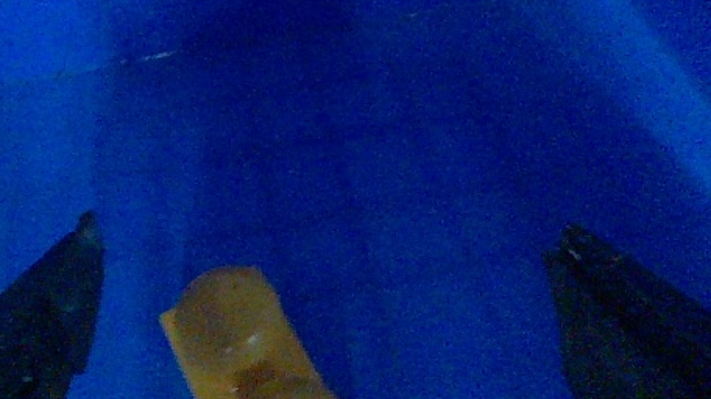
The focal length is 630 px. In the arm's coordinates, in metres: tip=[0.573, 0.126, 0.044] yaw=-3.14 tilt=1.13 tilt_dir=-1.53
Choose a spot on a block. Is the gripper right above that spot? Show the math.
Block: at (259, 384)
Where the gripper would land: (325, 361)
Gap right in the picture ≈ -0.016 m
Gap up in the picture ≈ -0.006 m
Picture right, in the arm's axes = (cos(yaw), sin(yaw)) = (cos(-3.14), sin(-3.14)) = (-1.000, -0.002)
Picture up, in the arm's axes = (-sin(yaw), cos(yaw)) = (0.002, -1.000)
Move = gap right × picture right + gap up × picture up = -0.016 × (-1.000, -0.002) + (-0.006) × (0.002, -1.000) = (0.016, 0.006) m
Target = tip + move = (0.573, 0.126) + (0.016, 0.006) = (0.589, 0.132) m
Length of the move = √(0.016² + 0.006²) = 0.017 m
Lined up (within 0.02 m)? 0.017 < 0.02, so yes
